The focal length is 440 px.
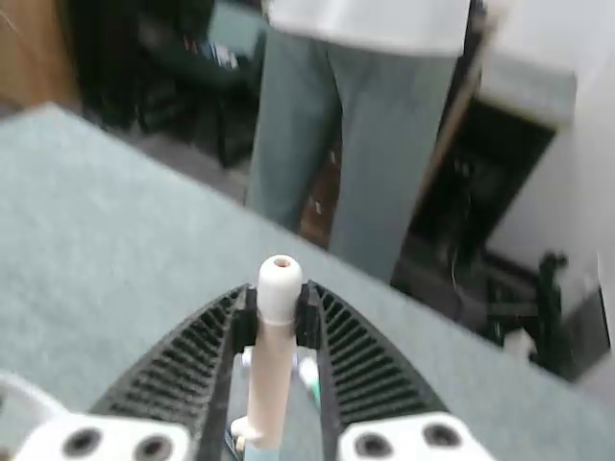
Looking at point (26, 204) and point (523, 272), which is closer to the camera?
point (26, 204)

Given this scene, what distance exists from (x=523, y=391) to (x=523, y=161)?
113.7 centimetres

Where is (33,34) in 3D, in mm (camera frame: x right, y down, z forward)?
(-1014, -724, 1649)

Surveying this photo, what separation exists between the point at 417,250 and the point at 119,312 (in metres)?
1.381

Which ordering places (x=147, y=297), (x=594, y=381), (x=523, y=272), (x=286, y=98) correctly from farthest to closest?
(x=523, y=272) → (x=594, y=381) → (x=286, y=98) → (x=147, y=297)

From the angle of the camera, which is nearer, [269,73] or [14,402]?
[14,402]

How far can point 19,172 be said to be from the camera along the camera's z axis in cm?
62.3

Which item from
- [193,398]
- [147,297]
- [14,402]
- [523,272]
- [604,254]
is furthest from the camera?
[523,272]

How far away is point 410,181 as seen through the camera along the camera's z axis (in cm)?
80.2

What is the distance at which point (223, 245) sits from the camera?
58.4 centimetres

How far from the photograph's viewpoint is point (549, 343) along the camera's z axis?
1.277m

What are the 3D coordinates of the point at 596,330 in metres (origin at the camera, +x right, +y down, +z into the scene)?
(0.791, 0.283, 1.174)

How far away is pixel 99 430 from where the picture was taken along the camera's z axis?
0.239ft

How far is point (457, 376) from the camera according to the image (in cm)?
49.3

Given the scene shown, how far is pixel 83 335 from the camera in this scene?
1.484 ft

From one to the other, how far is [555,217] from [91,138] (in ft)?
4.852

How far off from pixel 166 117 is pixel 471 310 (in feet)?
5.068

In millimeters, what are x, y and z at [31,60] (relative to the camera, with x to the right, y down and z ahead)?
(-1055, -646, 1707)

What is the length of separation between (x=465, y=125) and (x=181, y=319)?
4.066 feet

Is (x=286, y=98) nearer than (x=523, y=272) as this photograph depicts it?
Yes

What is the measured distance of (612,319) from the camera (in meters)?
1.138

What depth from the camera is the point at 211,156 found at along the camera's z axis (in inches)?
74.62

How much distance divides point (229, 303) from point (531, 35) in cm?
152.9
